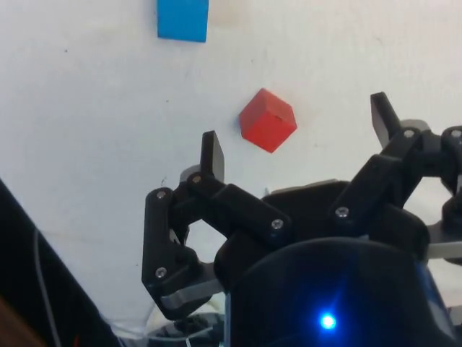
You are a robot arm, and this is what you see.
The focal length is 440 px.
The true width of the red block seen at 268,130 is 6.8 cm.
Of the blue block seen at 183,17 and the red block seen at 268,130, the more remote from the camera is the red block.
